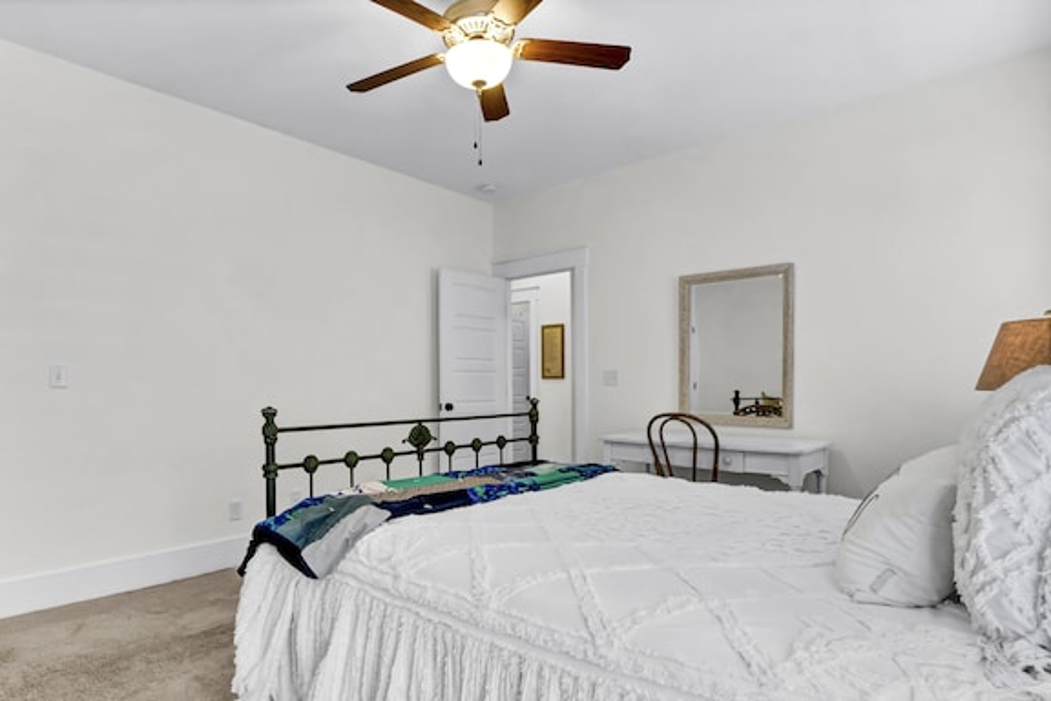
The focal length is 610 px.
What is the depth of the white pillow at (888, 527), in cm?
106.2
